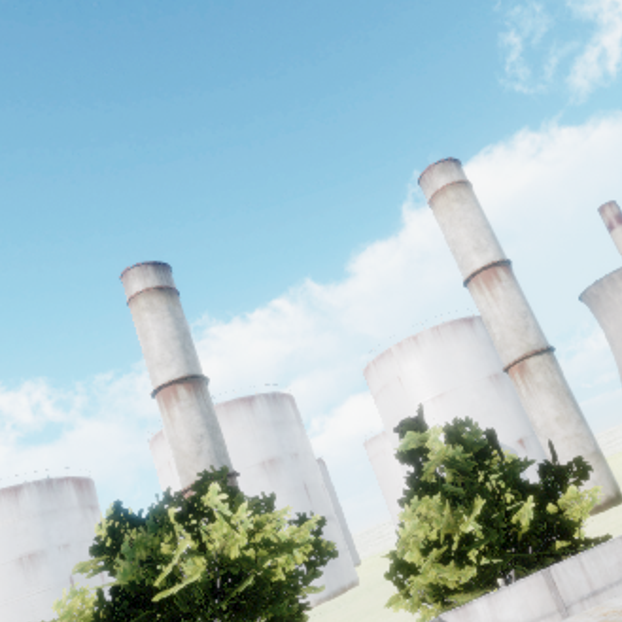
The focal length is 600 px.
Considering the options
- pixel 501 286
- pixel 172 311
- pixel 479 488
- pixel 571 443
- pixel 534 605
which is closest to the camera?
pixel 534 605

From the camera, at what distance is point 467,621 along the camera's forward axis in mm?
13470

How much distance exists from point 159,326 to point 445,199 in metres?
34.4

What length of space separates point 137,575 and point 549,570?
10.8 meters

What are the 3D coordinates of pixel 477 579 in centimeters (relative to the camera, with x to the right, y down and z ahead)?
(453, 725, 1536)

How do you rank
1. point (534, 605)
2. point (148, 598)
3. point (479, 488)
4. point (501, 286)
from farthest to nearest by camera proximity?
point (501, 286)
point (148, 598)
point (479, 488)
point (534, 605)

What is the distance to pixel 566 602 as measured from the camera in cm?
1336

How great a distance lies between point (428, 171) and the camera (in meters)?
70.3

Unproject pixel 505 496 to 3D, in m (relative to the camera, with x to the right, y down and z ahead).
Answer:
(5.57, 5.28, 16.21)

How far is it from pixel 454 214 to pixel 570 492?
55.2m

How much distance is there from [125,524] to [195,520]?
204cm

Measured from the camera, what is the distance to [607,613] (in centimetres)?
1049

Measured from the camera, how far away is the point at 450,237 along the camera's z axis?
6801cm

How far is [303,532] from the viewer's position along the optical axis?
741 inches

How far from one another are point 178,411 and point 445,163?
40.2 meters

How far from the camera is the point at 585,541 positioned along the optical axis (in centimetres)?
1500

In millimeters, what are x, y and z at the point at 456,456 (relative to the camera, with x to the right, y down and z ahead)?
(4400, 4363, 17282)

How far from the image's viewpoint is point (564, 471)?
1578 centimetres

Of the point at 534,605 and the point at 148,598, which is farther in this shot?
the point at 148,598

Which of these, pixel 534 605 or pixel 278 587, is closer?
pixel 534 605

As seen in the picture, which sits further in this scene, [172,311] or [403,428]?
[172,311]

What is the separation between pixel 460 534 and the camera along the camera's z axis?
15.5 m

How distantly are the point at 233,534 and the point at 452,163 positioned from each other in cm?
5997
